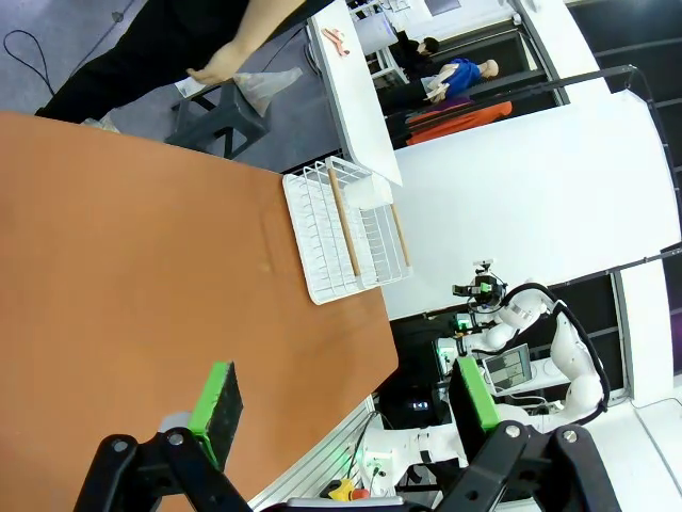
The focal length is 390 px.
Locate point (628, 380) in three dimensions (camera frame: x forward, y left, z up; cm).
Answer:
(292.5, -282.6, -116.4)

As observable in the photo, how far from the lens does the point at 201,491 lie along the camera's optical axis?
7.7 centimetres

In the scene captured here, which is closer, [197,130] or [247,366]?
[247,366]

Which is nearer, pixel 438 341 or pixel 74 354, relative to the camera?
pixel 74 354

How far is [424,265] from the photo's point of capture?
232.2 centimetres

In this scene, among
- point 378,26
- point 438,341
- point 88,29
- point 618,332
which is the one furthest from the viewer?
point 618,332

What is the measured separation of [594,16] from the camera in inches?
102.74

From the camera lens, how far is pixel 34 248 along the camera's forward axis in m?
0.315

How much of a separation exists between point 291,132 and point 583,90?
2437 millimetres

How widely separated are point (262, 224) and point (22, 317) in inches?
19.26

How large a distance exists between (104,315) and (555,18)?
3.957 m

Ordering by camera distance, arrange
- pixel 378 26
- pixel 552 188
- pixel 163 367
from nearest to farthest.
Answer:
1. pixel 163 367
2. pixel 552 188
3. pixel 378 26

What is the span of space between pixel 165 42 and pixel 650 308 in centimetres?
386.6

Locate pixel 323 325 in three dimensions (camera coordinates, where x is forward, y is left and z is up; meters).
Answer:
(0.852, 0.039, -0.143)

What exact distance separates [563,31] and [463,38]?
3.254ft

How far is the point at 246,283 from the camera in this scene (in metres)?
0.648

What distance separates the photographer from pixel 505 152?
2126mm

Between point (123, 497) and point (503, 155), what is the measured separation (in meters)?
2.407

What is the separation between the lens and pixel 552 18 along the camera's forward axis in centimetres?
268.0

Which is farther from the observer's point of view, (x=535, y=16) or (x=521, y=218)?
(x=535, y=16)

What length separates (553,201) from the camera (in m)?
2.060

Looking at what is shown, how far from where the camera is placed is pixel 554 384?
2920mm

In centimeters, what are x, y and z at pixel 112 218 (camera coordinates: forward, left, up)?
(42.2, 28.5, 5.4)
